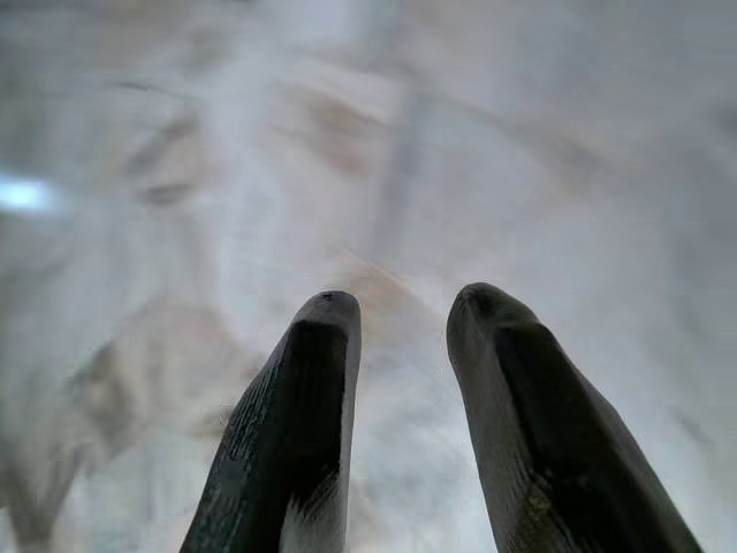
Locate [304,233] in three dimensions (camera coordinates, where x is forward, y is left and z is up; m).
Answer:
(0.992, 0.153, 0.091)

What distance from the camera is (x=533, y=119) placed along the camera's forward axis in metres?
0.839

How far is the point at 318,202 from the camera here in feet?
3.214

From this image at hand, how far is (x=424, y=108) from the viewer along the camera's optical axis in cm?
91.5

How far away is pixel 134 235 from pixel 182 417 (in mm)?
419

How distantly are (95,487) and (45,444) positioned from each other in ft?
0.489

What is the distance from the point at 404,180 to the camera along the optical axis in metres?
0.923

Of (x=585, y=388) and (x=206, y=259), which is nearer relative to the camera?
(x=585, y=388)

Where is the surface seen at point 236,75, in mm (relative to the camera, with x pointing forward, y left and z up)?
(1026, 311, 444)

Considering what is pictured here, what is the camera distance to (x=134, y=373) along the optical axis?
3.319 ft

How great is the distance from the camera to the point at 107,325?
1.028 metres

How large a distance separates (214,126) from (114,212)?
0.304 meters

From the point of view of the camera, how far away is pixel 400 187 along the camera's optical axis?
92.6 cm

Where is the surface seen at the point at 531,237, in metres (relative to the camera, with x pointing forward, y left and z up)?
(0.837, -0.276, 0.069)

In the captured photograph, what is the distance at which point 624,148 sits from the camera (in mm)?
835

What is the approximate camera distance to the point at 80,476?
100.4 centimetres

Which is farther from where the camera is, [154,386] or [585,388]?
[154,386]

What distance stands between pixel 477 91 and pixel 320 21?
15.24 inches

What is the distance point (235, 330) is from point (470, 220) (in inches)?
21.44

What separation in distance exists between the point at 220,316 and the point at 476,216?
582 mm
